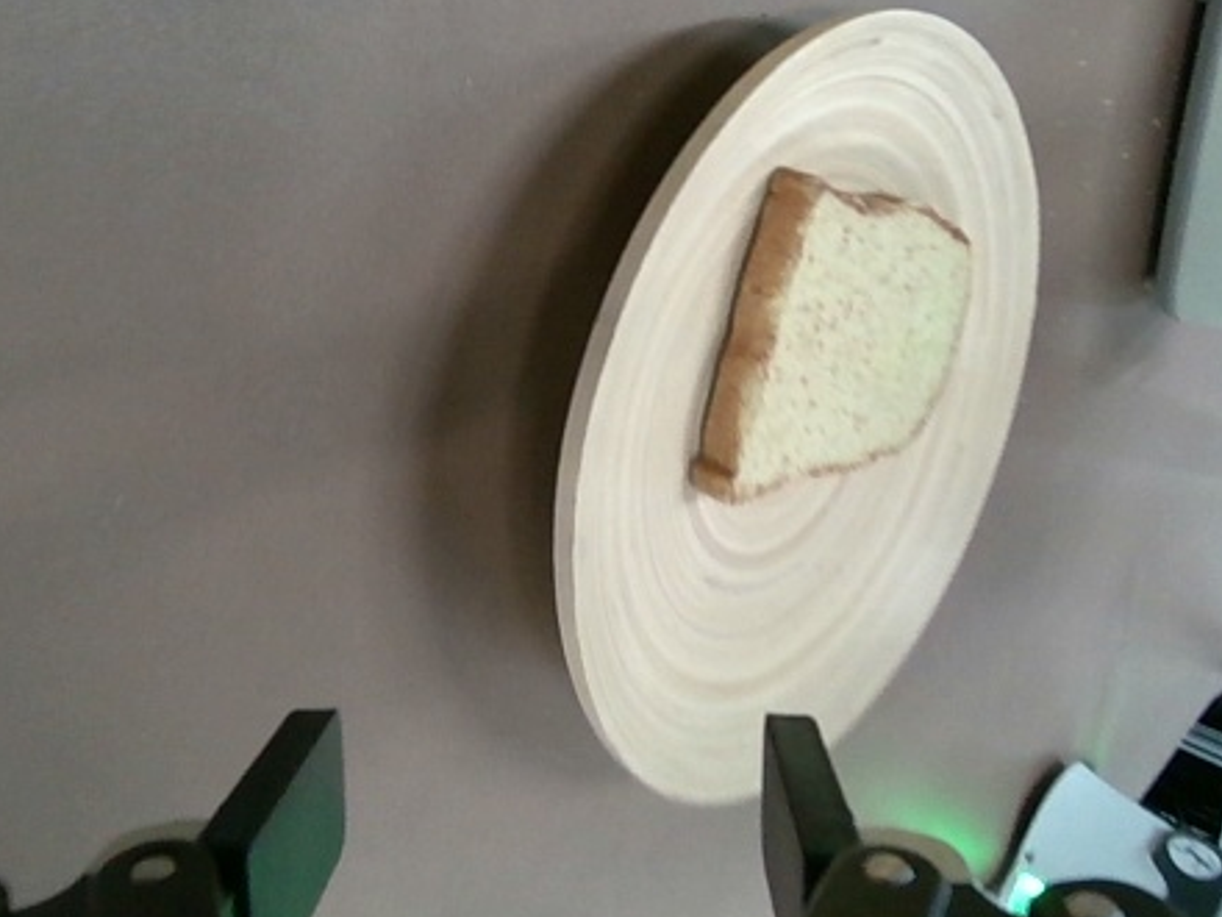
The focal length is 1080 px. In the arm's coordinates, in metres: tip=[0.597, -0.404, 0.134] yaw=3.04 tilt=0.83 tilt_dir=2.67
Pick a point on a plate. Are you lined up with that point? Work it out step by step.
Plate: at (709, 618)
Spot straight below the gripper: (150, 518)
Gap right in the image ~ 0.190 m
Gap up in the image ~ -0.108 m
Image right, in the arm's axes = (cos(yaw), sin(yaw)) = (cos(3.04), sin(3.04)) = (-0.995, 0.101)
Image up, in the arm's axes = (-sin(yaw), cos(yaw)) = (-0.101, -0.995)
Move = gap right * image right + gap up * image up = 0.190 * (-0.995, 0.101) + (-0.108) * (-0.101, -0.995) = (-0.178, 0.127) m
Target = tip + move = (0.597, -0.404) + (-0.178, 0.127) = (0.419, -0.277) m
Length of the move = sqrt((-0.178)**2 + 0.127**2) = 0.219 m
Lined up (within 0.02 m)? 0.219 >= 0.02, so no
